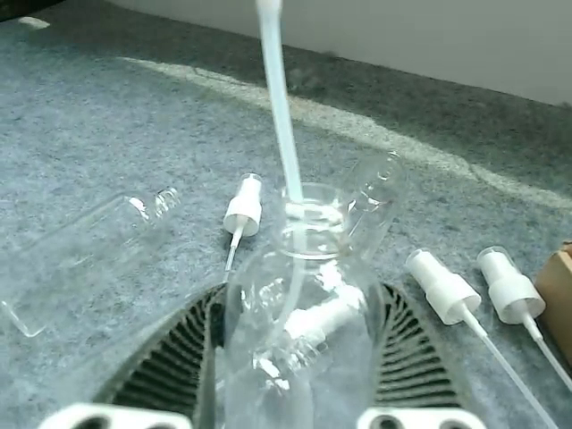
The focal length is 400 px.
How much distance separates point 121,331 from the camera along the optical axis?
21.5 centimetres

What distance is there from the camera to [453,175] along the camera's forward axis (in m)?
0.306

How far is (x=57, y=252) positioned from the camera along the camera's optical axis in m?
0.255

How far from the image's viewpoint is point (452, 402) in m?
0.075

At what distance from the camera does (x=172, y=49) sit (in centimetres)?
48.1

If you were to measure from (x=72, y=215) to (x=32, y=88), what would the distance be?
220 millimetres

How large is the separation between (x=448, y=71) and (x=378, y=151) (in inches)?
6.02

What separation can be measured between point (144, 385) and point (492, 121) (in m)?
0.363

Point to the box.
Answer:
[559, 295]

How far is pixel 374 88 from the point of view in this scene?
40.7 centimetres

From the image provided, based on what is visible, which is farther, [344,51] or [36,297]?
[344,51]

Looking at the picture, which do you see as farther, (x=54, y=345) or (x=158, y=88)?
(x=158, y=88)

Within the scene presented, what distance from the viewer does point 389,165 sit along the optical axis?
31.5 cm

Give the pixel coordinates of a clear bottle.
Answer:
(298, 349)

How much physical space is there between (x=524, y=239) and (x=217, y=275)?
7.66 inches

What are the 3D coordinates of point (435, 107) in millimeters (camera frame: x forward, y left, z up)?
(377, -130, 100)

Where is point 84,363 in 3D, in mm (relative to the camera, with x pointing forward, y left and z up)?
(203, 106, -74)

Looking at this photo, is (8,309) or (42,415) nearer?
(42,415)

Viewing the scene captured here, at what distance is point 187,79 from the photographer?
0.423 meters
